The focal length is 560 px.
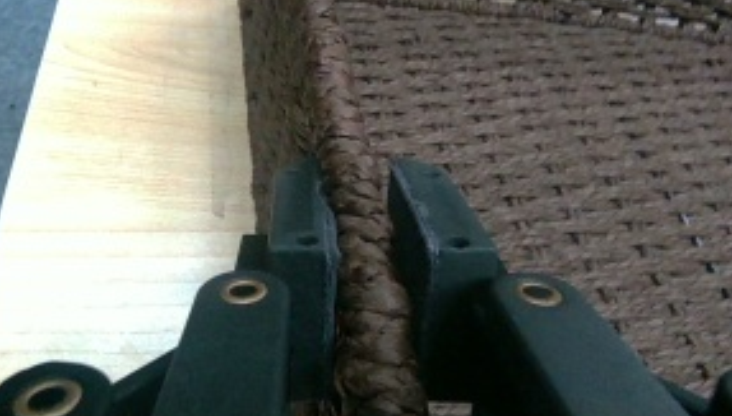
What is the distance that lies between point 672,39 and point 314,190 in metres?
0.311

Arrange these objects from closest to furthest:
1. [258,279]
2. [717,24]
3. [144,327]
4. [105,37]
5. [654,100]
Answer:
[258,279]
[144,327]
[105,37]
[654,100]
[717,24]

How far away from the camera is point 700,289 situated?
0.761 ft

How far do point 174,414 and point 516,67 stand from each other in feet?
0.863

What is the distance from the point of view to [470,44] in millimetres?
283

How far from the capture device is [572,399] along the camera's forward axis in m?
0.058

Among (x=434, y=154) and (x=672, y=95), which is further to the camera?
(x=672, y=95)

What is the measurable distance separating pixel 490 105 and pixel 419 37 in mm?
51

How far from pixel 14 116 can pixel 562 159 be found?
102.2 cm

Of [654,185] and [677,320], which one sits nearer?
[677,320]

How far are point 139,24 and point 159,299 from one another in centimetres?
15.1

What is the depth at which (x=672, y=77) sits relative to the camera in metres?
0.309

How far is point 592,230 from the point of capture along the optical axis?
0.234 meters

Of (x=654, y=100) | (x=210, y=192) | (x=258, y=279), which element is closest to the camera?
(x=258, y=279)

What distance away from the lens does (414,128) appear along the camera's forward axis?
0.241 meters

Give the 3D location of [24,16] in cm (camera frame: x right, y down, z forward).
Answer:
(-72.6, -40.7, 108.8)

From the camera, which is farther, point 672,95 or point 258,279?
point 672,95

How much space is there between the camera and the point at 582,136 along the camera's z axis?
0.265 meters

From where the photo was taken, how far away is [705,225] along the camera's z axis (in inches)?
9.96

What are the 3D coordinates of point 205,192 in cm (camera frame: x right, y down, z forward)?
(-6.4, -0.6, 21.5)

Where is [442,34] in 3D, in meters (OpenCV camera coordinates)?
(0.038, -0.088, 0.282)

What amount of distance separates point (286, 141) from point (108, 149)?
11.2 centimetres

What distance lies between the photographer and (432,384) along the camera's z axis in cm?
8.3
